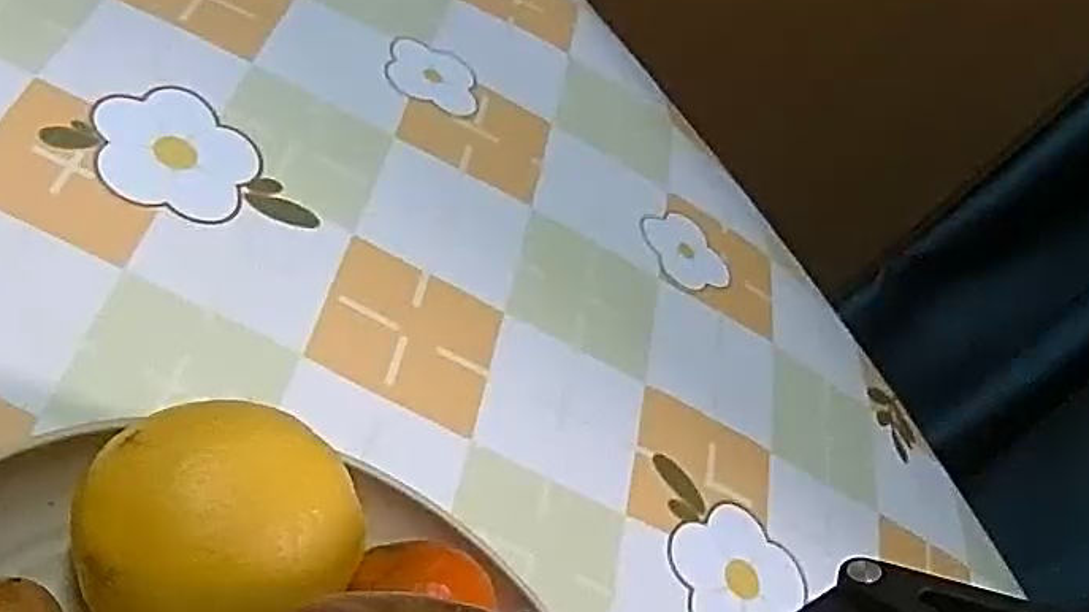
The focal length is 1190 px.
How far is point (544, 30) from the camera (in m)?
0.489
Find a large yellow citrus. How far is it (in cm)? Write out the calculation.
Pixel: (222, 527)
Edge pixels: (81, 600), (331, 450)
Size in pixels = sqrt((331 - 81)^2 + (600 - 450)^2) = 292 px
Physical size ≈ 6.0 cm
Distance from the camera = focal length * physical size / size in pixels = 1190 * 6.0 / 292 = 24.5 cm
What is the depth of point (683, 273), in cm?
43.4
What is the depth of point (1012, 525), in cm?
67.7
